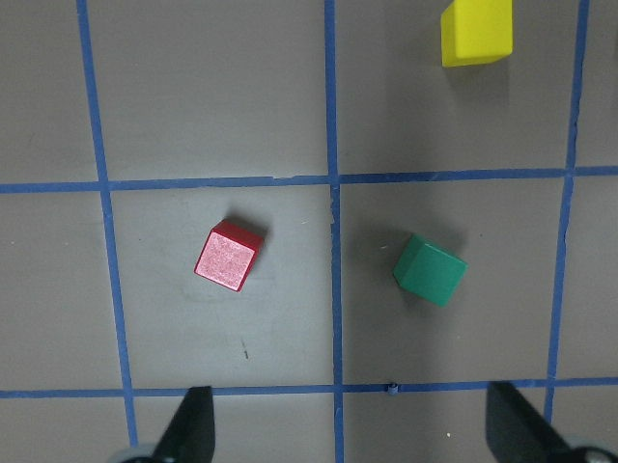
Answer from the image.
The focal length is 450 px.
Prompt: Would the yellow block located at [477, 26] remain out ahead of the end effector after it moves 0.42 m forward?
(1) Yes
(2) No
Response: 2

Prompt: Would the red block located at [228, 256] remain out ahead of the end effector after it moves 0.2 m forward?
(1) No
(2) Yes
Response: 2

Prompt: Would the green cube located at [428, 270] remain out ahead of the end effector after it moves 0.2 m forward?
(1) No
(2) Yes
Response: 2

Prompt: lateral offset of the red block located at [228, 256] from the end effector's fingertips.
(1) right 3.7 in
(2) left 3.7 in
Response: 2

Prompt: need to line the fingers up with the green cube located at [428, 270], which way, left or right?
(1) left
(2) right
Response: 2

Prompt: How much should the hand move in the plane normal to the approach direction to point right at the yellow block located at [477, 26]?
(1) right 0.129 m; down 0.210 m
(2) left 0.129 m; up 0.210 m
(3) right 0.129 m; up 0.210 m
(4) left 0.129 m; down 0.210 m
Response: 3

